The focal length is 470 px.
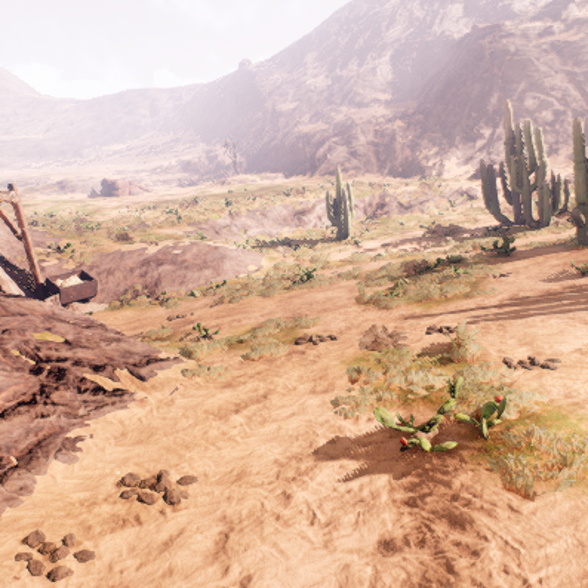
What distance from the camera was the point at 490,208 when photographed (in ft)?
76.5

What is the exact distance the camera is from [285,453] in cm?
511

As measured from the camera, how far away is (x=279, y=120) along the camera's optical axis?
76483mm

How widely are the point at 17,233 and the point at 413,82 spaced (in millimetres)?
69262

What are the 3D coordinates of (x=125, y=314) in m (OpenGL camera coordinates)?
(-5.98, -0.73, -16.09)

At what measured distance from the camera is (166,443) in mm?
5596

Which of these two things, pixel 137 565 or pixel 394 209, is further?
pixel 394 209

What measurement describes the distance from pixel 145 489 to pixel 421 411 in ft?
10.4

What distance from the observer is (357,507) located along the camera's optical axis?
4.05 meters

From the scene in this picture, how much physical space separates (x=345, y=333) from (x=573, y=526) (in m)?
6.03

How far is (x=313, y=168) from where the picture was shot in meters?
60.5

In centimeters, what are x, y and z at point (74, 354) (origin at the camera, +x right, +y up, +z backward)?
(-334, -92, -686)

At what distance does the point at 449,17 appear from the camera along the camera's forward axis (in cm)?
7903

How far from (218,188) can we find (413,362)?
53.6 m

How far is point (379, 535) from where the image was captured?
3716mm

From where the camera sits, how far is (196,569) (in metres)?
3.54

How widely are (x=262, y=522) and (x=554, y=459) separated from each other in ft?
8.08

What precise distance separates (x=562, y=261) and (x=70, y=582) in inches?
527

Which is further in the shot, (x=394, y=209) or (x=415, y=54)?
(x=415, y=54)

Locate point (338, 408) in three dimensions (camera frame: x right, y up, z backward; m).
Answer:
(0.52, -1.42, -6.05)

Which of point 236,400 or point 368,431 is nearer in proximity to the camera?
point 368,431

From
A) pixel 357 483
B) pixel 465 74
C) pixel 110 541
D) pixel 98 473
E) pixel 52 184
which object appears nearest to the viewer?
pixel 110 541

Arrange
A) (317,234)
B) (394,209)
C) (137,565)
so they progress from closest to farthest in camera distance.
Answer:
1. (137,565)
2. (317,234)
3. (394,209)
